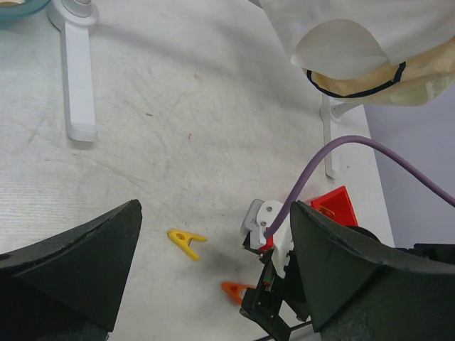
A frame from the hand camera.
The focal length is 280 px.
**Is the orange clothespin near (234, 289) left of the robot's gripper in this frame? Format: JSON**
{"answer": false}

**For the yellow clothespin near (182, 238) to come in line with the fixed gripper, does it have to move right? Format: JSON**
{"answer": true}

